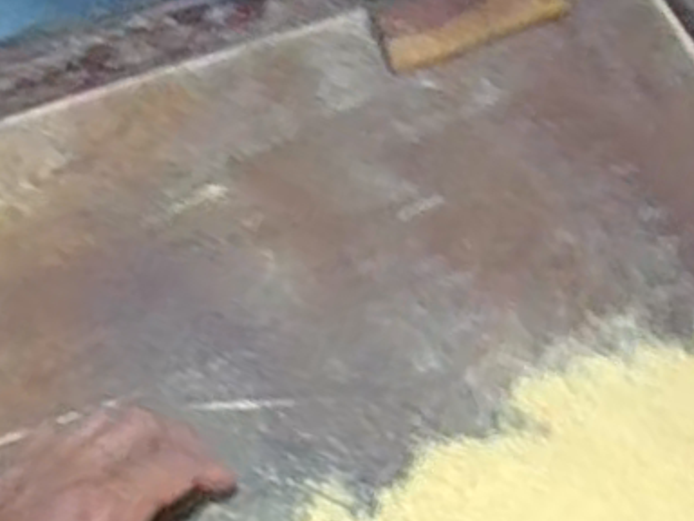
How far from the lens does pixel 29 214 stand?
61.6cm

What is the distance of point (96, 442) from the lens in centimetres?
49.1

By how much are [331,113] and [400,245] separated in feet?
0.327

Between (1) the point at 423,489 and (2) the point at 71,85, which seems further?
(2) the point at 71,85

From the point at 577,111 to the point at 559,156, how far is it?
0.115 ft

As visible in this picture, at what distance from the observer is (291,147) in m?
0.642

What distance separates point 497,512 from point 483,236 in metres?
0.160

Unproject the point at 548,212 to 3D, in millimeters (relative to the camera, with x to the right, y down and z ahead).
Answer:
(117, -28, 625)

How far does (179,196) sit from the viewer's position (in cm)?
62.2

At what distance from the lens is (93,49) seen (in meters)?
0.628

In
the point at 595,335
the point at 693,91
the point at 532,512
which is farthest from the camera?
the point at 693,91

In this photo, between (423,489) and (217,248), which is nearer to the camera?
(423,489)

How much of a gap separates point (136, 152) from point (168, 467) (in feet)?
0.708

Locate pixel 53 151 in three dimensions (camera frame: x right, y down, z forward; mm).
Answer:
(-171, -64, 634)

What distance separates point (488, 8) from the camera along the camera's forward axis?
68.3cm

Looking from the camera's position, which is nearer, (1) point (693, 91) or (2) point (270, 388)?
(2) point (270, 388)

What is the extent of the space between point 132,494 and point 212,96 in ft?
0.898

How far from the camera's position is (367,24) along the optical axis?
2.210 ft

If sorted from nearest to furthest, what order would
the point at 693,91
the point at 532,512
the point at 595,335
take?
the point at 532,512 < the point at 595,335 < the point at 693,91

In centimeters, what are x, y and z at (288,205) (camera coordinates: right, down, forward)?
(-3.4, -3.2, 62.3)

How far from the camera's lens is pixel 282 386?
57.7 cm

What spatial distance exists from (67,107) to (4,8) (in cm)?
9.5

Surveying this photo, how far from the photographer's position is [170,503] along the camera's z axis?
489 millimetres
